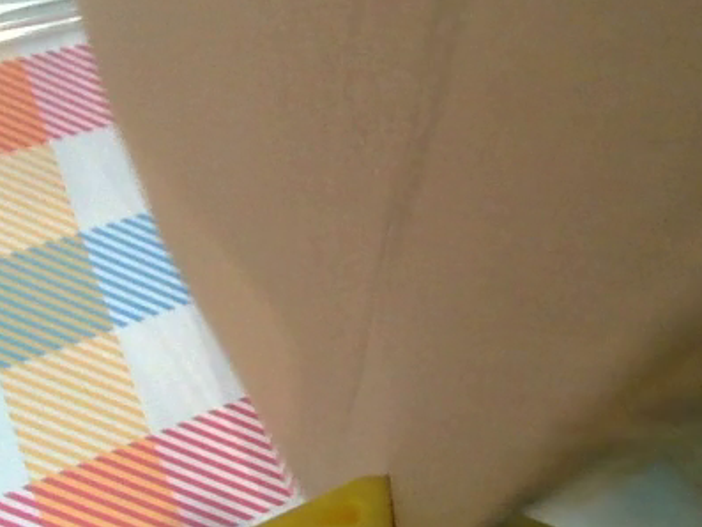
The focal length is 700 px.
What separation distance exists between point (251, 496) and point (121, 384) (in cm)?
13.1

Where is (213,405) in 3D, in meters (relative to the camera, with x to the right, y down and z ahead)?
(-0.107, 0.111, 0.549)

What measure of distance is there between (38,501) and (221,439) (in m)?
0.133

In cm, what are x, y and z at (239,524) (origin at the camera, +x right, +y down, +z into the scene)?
(-8.2, 19.4, 52.3)

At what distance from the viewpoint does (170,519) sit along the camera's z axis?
0.517 m

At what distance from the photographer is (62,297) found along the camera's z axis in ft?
1.832

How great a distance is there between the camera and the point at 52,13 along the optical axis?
61.7 cm

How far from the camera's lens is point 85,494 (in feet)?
1.684

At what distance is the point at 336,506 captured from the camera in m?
0.082

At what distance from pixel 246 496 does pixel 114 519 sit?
0.094 m

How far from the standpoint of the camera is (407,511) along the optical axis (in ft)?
0.261

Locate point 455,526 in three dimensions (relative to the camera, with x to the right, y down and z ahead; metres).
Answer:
(0.011, 0.028, 0.075)

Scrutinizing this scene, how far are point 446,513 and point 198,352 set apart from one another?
1.649 feet

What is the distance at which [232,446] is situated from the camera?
1.776 ft

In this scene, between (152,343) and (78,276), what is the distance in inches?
3.20

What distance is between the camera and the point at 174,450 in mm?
533

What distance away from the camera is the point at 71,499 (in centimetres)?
51.1
